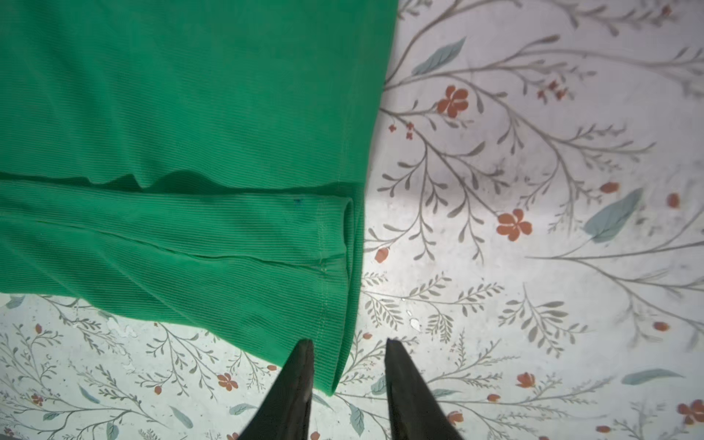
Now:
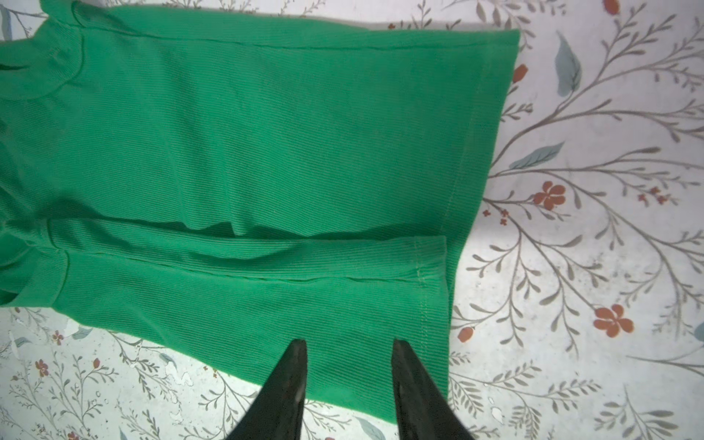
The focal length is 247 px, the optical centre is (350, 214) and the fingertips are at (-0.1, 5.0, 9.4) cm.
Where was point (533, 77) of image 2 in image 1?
out of view
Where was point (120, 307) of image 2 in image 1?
[36, 271]
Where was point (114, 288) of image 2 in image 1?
[26, 252]
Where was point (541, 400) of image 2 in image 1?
[453, 306]
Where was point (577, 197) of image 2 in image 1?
[480, 101]
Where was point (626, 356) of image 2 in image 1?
[525, 257]
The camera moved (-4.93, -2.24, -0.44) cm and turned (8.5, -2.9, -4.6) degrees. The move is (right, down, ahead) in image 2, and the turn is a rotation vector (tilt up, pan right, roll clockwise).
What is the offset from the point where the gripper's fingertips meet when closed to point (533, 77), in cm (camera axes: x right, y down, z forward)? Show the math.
In image 1: out of view, so can't triangulate
Estimated depth: about 14.1 cm
Right of the camera: about 10.5 cm
Down from the camera: about -7.3 cm
Offset = (right, down, depth) - fingertips = (10.5, -7.3, 14.1) - (-0.1, 5.0, 9.4) = (10.6, -12.3, 4.7) cm
Would the fingertips close on that exact spot? no
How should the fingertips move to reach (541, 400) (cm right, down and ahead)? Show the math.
In image 1: (453, 306)
Lens distortion: small
Without the rotation = (453, 306) rotated by (-8.5, 2.9, 4.6) degrees = (466, 363)
Parallax in x = 466 - 541 = -75 px
Pixels from centre = 466 - 350 = 116 px
Depth = (focal length * move right - pixels from centre * move ahead) / parallax = (247 * (-4.93) - 116 * (-0.44)) / (-75) = (-1217.71 - (-51.04)) / (-75) = -1166.67 / (-75) = 15.6 cm
Right of the camera: about 12.2 cm
Down from the camera: about 11.1 cm
Offset = (right, down, depth) - fingertips = (12.2, 11.1, 15.6) - (-0.1, 5.0, 9.4) = (12.3, 6.1, 6.2) cm
Would the fingertips close on that exact spot? no
